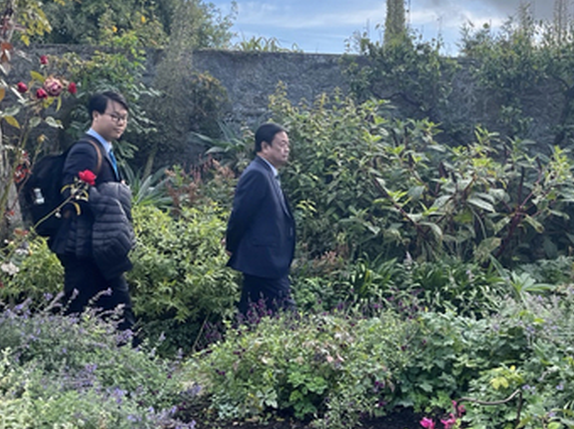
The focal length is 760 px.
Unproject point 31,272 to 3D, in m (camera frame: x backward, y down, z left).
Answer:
(-6.17, 0.44, 1.98)

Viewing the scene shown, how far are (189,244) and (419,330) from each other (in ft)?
9.24

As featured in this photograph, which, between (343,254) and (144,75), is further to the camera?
(144,75)

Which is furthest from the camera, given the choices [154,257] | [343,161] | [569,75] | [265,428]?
[569,75]

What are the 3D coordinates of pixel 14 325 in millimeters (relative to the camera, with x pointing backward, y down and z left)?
(-4388, 602, 1490)

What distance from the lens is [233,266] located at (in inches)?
207

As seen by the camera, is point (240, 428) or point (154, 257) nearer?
point (240, 428)

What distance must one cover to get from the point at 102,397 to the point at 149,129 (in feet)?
19.4

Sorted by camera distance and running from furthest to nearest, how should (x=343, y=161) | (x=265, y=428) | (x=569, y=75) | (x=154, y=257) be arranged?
(x=569, y=75) > (x=343, y=161) > (x=154, y=257) > (x=265, y=428)

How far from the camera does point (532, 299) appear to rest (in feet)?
13.8

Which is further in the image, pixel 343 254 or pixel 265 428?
pixel 343 254

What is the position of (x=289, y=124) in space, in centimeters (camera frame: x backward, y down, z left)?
(-807, -97, -4)

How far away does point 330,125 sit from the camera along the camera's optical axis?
788 cm

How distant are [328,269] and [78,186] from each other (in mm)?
2880

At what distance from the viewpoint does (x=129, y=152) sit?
28.8 ft

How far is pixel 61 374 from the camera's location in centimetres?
385

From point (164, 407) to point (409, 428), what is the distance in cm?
116

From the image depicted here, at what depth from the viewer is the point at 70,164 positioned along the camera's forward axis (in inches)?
193

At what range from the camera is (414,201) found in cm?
704

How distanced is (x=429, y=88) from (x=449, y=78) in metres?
0.31

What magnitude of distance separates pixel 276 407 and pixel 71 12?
10.3 meters

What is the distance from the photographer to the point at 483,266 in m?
6.81

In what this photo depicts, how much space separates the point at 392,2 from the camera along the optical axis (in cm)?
1104
